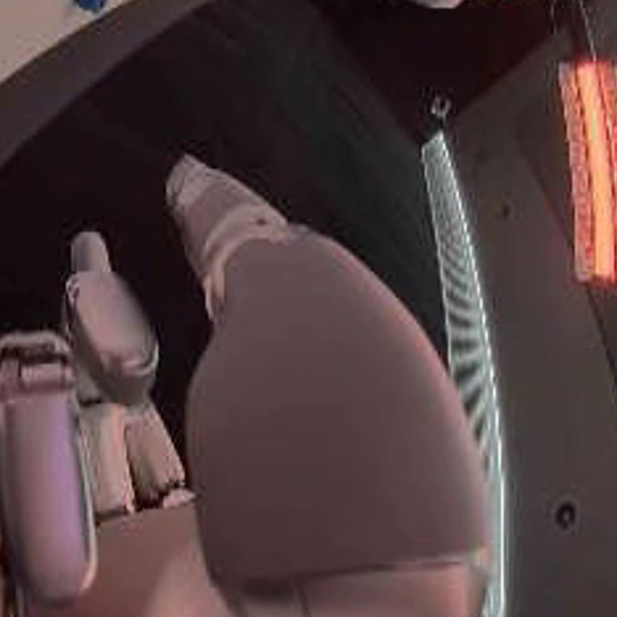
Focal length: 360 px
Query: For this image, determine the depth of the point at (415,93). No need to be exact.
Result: The camera is separated from the point at (415,93) by 9 ft.
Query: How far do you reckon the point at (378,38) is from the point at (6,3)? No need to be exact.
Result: As the crow flies, the point at (378,38) to the point at (6,3) is 9 ft.
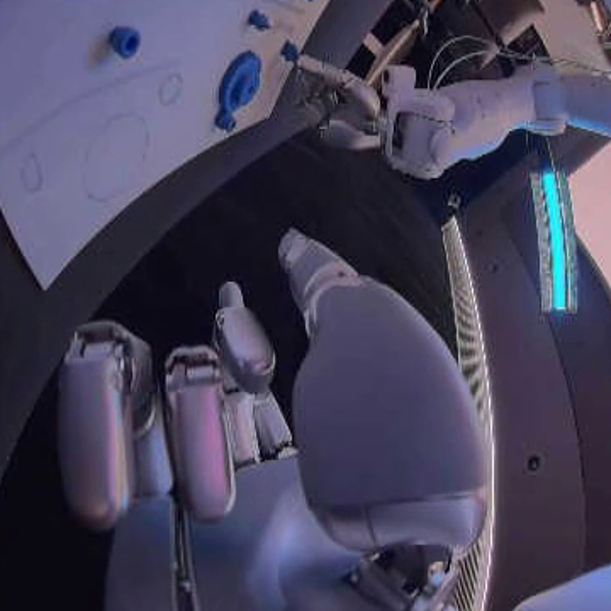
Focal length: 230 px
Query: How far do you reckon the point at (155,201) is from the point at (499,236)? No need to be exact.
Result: As the crow flies, the point at (155,201) to the point at (499,236) is 9 ft.
